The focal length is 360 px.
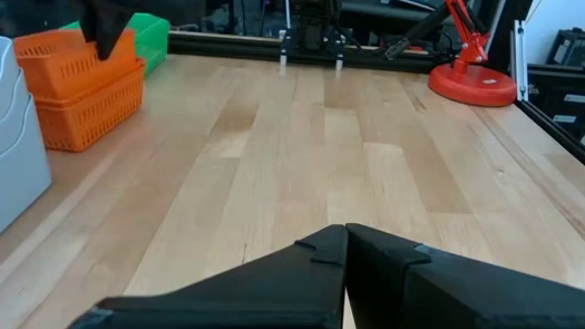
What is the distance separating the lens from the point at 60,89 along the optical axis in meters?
0.380

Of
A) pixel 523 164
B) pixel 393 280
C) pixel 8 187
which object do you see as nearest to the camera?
pixel 393 280

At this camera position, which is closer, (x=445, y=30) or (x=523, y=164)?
(x=523, y=164)

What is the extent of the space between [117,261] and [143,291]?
49mm

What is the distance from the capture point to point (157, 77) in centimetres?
65.8

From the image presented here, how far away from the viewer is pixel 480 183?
1.352 ft

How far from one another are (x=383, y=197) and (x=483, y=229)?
0.339 feet

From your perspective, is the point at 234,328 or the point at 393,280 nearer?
the point at 234,328

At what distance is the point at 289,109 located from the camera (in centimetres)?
56.8

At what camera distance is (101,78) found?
16.98 inches

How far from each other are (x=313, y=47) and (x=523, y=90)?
389 millimetres

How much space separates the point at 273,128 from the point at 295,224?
198 millimetres

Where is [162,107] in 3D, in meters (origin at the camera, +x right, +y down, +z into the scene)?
(-0.195, -0.085, 0.557)

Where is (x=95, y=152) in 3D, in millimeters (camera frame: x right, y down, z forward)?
(-234, -14, 441)

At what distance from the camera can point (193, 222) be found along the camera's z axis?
34.8 centimetres

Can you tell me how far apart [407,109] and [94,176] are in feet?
1.497

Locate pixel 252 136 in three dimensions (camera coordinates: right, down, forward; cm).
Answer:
(-5.3, -3.7, 49.2)

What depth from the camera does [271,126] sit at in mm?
519

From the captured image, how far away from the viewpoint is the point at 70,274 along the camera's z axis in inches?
11.57

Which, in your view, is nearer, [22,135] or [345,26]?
[22,135]

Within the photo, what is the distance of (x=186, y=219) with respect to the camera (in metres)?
0.352

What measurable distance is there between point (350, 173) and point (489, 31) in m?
0.455

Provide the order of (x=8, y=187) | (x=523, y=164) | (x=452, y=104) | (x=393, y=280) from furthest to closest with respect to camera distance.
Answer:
(x=452, y=104) → (x=523, y=164) → (x=8, y=187) → (x=393, y=280)
